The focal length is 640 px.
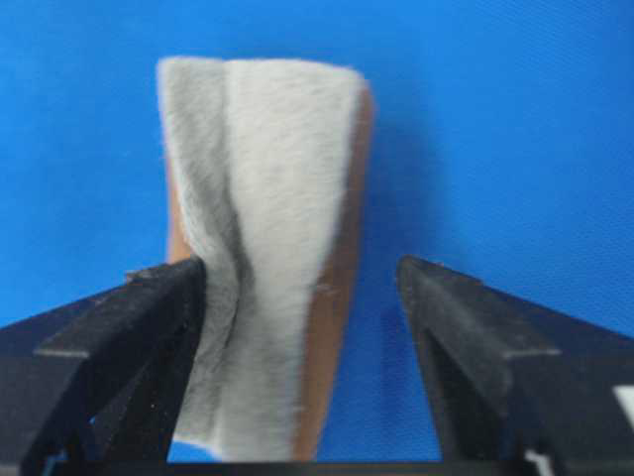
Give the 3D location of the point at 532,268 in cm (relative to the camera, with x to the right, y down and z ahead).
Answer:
(6.1, 0.6, 17.9)

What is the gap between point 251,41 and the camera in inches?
7.43

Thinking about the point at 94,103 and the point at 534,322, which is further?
the point at 94,103

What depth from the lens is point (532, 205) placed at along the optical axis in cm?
18.1

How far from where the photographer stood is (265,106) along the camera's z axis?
0.487 feet

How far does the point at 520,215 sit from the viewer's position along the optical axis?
0.181 meters

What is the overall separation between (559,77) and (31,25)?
0.157m

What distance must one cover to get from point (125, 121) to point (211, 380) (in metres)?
0.079

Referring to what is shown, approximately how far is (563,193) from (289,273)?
0.274 feet

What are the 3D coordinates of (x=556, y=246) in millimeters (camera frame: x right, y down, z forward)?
(68, 0, 180)

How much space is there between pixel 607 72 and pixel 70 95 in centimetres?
15.7

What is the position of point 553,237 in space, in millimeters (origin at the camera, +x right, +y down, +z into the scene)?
(67, -3, 180)

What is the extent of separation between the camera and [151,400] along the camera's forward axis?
0.127 meters

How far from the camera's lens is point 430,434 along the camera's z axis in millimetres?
174

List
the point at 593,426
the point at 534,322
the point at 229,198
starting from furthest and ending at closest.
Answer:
the point at 229,198, the point at 534,322, the point at 593,426

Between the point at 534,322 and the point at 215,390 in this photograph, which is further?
the point at 215,390

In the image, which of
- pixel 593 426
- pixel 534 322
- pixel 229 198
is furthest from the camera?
pixel 229 198

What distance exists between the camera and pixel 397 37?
189 millimetres

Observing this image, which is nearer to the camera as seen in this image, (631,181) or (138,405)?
(138,405)

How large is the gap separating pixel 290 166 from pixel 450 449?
0.069m

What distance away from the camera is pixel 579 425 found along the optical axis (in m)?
0.070

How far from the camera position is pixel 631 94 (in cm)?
18.6

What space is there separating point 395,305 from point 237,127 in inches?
2.62
